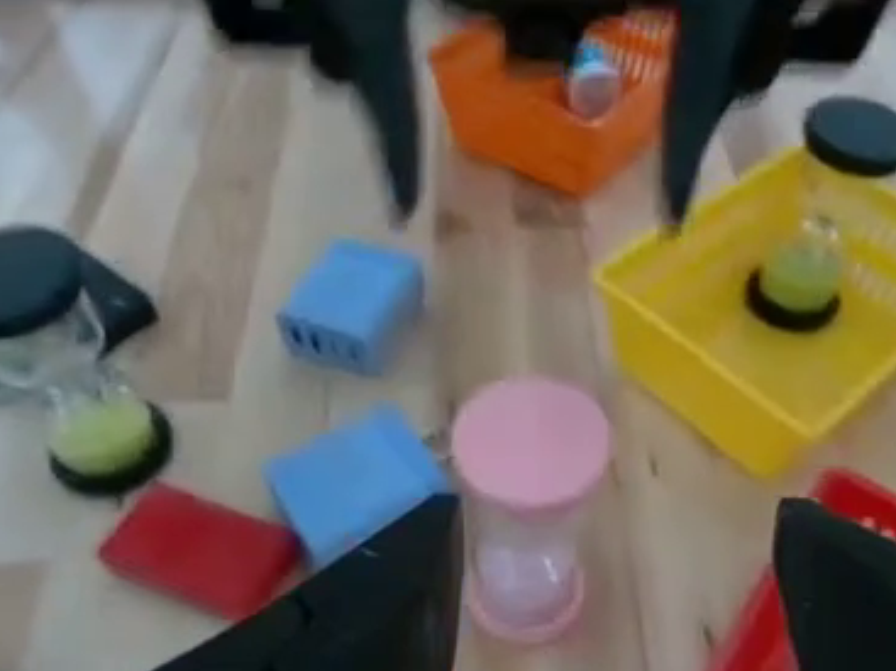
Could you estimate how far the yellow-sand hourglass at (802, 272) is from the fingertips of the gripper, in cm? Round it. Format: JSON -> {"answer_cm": 29}
